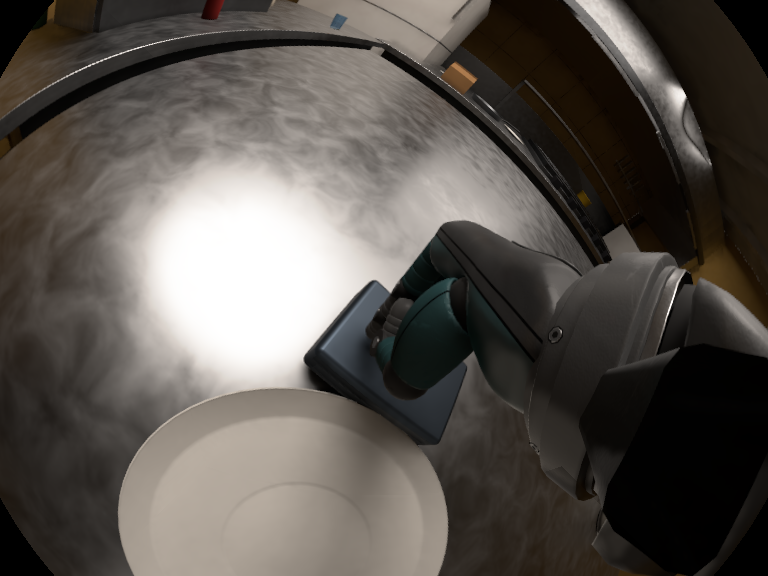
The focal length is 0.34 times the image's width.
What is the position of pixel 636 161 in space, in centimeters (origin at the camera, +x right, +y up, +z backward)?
(441.5, 221.2, -269.8)

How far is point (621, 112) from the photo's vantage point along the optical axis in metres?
1.91

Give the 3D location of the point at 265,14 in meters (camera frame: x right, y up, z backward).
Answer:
(-0.509, 1.174, -0.603)

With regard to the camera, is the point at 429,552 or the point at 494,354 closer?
the point at 494,354

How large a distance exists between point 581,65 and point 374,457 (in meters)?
4.37

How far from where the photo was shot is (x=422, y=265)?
14.6cm

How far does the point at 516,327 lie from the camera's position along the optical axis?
59 mm

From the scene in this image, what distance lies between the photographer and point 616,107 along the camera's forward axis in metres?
1.94

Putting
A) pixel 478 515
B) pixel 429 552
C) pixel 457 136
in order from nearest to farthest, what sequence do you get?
pixel 429 552
pixel 478 515
pixel 457 136

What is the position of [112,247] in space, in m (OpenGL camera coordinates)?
(-0.231, 0.035, -0.137)

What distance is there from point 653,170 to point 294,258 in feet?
15.70

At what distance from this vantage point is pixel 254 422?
0.490 ft

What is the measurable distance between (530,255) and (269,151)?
32.7cm

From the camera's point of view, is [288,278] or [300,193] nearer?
[288,278]

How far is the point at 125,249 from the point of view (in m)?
0.14

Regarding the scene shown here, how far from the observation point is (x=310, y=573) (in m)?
0.11

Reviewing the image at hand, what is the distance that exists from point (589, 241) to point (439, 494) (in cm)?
260.4

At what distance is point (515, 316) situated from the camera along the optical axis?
0.200 ft

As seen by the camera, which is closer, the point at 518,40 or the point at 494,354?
the point at 494,354

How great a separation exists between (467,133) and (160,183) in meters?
1.03

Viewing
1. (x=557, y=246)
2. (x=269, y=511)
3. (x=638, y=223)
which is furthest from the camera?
(x=638, y=223)

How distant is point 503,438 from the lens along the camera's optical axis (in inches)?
10.97

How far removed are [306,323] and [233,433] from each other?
0.11 meters
